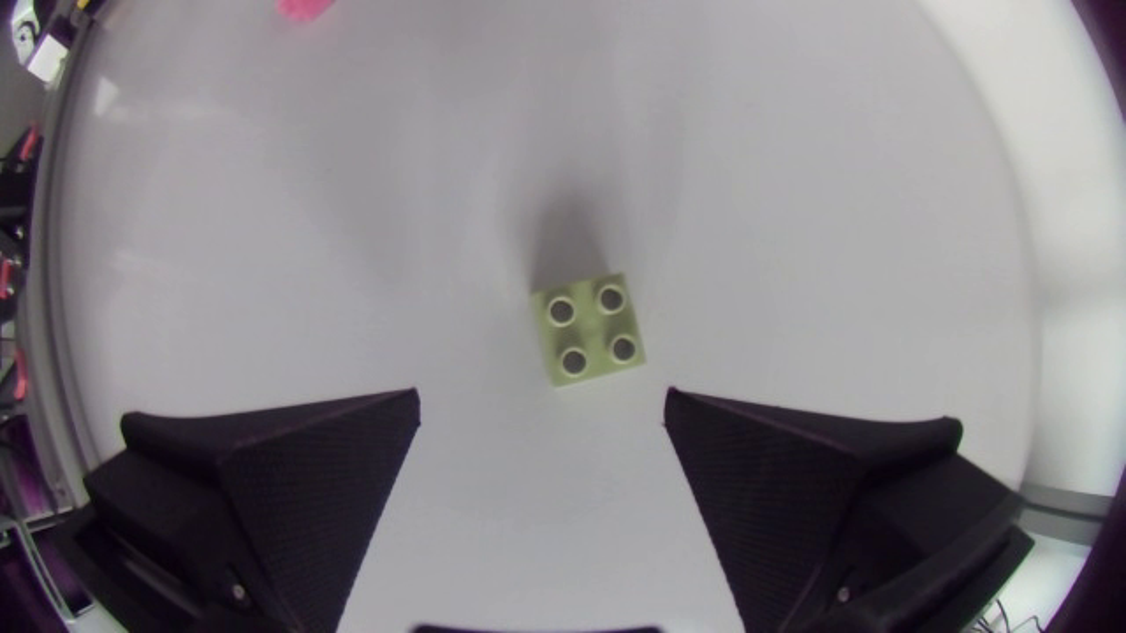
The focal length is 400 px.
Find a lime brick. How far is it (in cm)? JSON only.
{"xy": [590, 331], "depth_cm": 12.7}
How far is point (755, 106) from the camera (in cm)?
16.1
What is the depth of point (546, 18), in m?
0.159
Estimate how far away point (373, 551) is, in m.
0.132
